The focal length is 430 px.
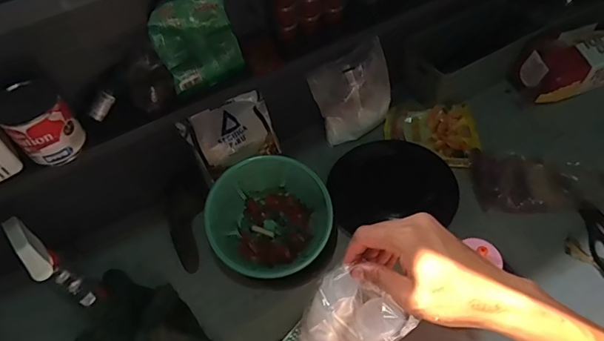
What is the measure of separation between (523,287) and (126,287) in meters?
0.54

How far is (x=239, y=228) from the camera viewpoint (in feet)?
2.36

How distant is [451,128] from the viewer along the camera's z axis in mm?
839

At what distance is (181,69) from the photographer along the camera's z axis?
1.952 feet

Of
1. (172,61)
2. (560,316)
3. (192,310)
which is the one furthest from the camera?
(192,310)

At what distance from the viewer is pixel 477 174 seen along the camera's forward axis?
2.527ft

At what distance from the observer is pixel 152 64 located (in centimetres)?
57.0

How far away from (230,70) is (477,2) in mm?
499

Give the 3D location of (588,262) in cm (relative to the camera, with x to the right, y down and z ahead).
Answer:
(45.4, 14.6, 67.6)

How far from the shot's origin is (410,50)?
0.85 m

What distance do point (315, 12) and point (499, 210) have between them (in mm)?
449

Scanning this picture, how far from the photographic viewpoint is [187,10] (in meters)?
0.58

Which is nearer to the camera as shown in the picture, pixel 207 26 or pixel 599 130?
pixel 207 26

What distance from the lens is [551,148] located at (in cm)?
86.7

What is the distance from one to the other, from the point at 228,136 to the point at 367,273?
0.39 m

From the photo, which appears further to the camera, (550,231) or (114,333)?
(550,231)

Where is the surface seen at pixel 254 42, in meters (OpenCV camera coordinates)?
(-0.071, -0.190, 0.634)

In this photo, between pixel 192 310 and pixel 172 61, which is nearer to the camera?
pixel 172 61

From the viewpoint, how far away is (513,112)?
890 mm

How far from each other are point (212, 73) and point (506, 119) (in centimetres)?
61.7

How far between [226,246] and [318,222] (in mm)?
157

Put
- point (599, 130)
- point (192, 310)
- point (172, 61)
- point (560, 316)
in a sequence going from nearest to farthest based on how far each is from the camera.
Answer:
point (560, 316) → point (172, 61) → point (192, 310) → point (599, 130)

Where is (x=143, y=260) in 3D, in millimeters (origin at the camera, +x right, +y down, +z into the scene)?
(-275, 156, 739)
